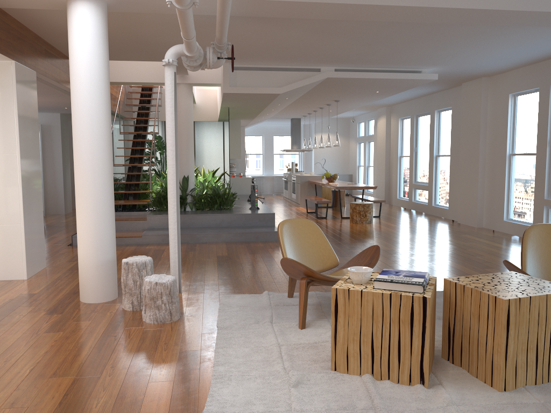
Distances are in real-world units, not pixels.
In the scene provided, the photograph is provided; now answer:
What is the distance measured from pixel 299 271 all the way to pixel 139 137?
24.8 feet

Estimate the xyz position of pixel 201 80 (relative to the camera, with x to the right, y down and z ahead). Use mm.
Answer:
(-1274, -2164, 8219)

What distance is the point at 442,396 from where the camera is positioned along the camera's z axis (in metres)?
2.50

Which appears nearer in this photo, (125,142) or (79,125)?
(79,125)

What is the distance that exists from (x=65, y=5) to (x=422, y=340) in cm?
399

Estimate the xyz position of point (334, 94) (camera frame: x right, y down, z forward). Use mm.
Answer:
(1151, -2191, 9318)

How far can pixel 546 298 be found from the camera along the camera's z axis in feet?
8.60

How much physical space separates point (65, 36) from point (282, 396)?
16.3 ft

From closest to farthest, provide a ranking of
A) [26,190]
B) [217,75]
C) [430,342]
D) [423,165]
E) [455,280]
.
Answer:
1. [430,342]
2. [455,280]
3. [26,190]
4. [217,75]
5. [423,165]

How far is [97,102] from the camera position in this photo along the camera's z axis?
13.4 ft

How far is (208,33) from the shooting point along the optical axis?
5463 millimetres

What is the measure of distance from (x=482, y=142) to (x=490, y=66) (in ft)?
5.07

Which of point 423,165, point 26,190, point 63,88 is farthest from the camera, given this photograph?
point 423,165

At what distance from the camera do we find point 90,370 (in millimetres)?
2868

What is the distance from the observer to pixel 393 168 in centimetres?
1305

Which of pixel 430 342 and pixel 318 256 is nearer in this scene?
pixel 430 342

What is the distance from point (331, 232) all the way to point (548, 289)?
18.4ft

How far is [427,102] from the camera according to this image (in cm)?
1095

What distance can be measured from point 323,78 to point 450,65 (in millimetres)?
1994

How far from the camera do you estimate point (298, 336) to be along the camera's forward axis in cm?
340

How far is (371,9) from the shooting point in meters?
4.38

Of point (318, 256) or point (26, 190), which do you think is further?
point (26, 190)

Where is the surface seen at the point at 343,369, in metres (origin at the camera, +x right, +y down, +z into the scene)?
(0.39, 0.95, 2.79)
